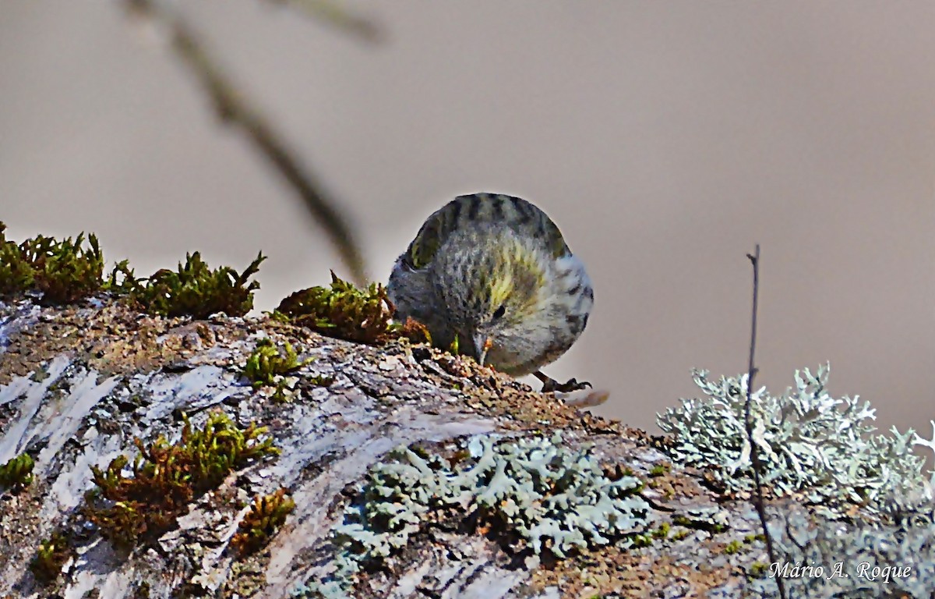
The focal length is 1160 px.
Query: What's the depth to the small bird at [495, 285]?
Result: Somewhere near 0.295 metres.
